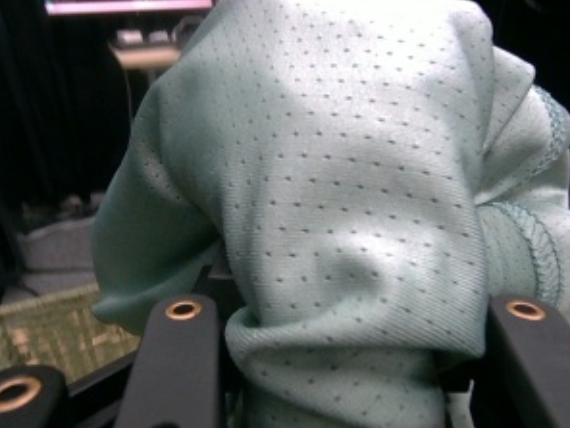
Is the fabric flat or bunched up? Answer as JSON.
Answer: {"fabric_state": "bunched up"}
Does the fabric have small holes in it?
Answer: Yes, rows of them.
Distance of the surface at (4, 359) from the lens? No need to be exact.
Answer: 31 centimeters.
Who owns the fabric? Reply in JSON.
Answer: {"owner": null, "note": "can't tell from the photo"}
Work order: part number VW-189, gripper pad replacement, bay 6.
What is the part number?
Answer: VW-189
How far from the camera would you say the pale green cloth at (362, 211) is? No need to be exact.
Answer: 7 centimeters.
